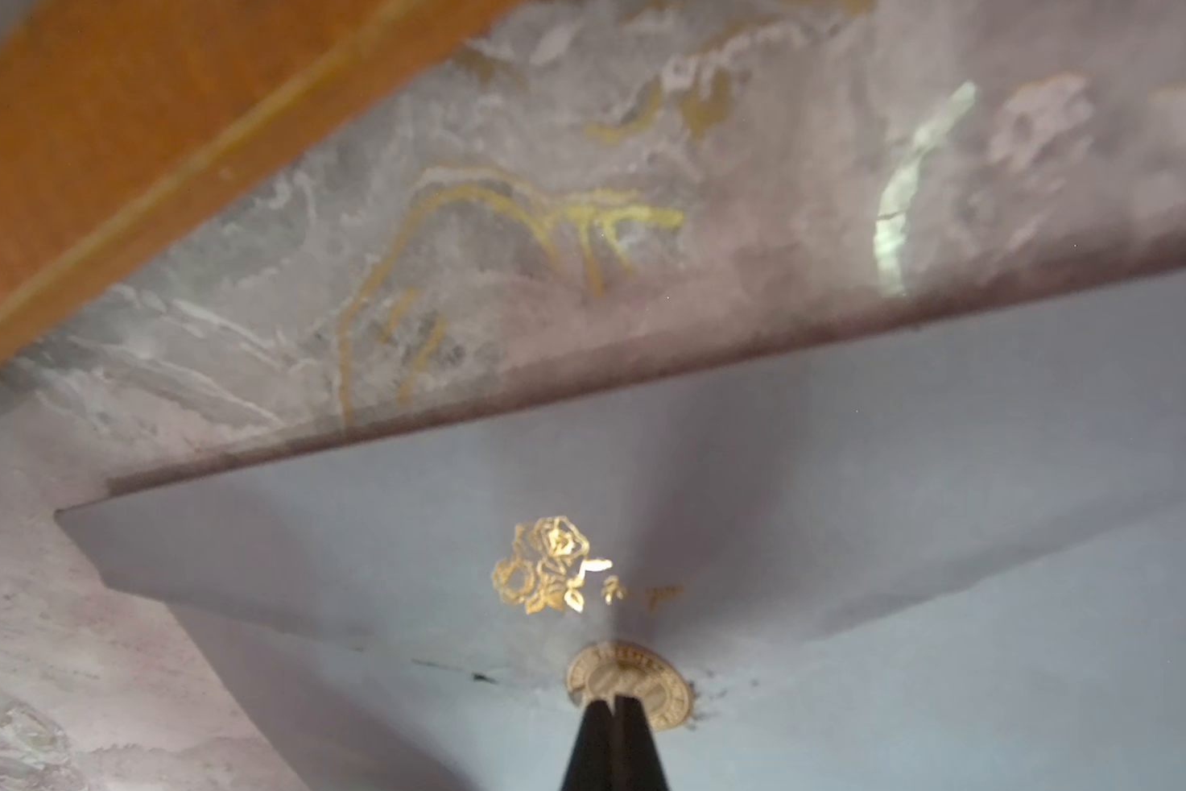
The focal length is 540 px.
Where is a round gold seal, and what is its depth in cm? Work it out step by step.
Location: (614, 668)
Opposite edges: (570, 664), (691, 701)
Size in the image = sqrt((691 - 570)**2 + (701 - 664)**2) = 127 px
True size ~ 2.5 cm
Distance from the camera = focal length * true size / size in the image = 540 * 2.5 / 127 = 10.6 cm
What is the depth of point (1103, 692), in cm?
8.8
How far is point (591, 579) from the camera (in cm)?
9.7
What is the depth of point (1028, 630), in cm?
8.5
